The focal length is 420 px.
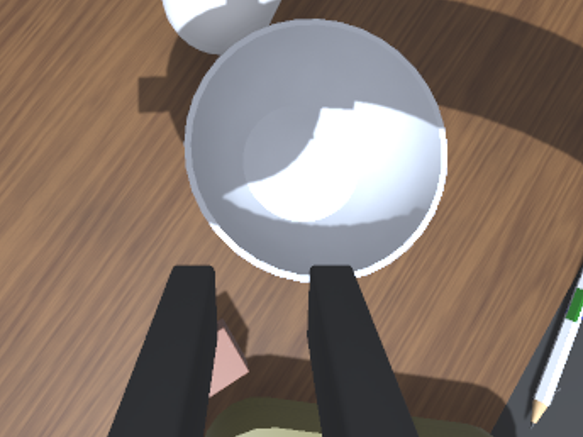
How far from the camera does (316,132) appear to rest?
0.239m

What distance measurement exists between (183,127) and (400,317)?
16.4cm

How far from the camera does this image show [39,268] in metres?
0.212

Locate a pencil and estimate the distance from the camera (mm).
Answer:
[568,329], 259 mm

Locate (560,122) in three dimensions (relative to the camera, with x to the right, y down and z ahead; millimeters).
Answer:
(168, -61, 273)

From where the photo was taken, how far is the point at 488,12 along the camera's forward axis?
0.269 metres

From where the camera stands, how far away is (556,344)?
25.9cm

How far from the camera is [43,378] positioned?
211 mm

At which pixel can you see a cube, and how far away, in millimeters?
(226, 359), 204 millimeters

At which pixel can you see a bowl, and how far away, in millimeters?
(316,149), 239 millimeters

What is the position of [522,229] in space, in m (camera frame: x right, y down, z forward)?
(0.139, 0.006, 0.265)

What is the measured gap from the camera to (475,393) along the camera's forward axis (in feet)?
0.832

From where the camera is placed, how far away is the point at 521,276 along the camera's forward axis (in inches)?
10.35

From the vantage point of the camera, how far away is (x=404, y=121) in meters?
0.224
